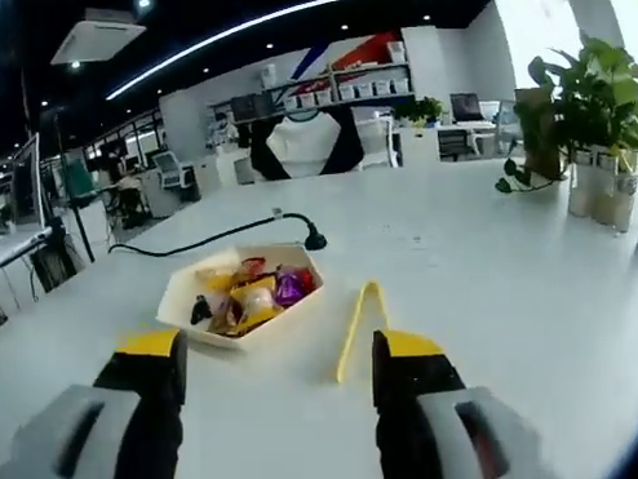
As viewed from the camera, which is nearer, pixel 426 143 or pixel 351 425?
pixel 351 425

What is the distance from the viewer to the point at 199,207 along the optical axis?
2.815ft

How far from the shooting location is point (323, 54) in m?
4.162

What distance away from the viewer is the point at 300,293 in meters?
0.303

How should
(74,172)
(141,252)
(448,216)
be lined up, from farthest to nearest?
(74,172) > (141,252) > (448,216)

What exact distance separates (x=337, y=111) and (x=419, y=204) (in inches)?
25.60

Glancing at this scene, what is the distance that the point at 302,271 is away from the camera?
332 millimetres

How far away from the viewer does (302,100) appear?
174.66 inches

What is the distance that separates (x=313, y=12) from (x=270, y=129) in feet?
12.310

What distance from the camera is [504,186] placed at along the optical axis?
513 millimetres

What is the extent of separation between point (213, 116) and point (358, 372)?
5801 mm

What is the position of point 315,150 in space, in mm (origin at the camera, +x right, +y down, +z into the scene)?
(-8, -354, 1045)

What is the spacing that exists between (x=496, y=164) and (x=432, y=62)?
4106 millimetres

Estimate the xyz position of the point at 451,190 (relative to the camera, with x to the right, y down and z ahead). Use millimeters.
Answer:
(328, -111, 604)

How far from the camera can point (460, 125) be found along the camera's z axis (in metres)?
2.329

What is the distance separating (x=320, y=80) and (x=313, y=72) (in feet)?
1.002

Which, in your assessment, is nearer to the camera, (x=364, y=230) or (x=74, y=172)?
(x=364, y=230)

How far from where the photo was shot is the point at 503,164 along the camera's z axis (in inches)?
29.68

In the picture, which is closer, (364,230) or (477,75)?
(364,230)

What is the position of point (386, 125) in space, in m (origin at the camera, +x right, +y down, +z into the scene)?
(0.598, -0.938, 2.108)

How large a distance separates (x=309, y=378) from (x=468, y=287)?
0.207m

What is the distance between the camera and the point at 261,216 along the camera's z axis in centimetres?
65.2

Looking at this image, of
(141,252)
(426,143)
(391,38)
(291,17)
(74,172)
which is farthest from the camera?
(391,38)
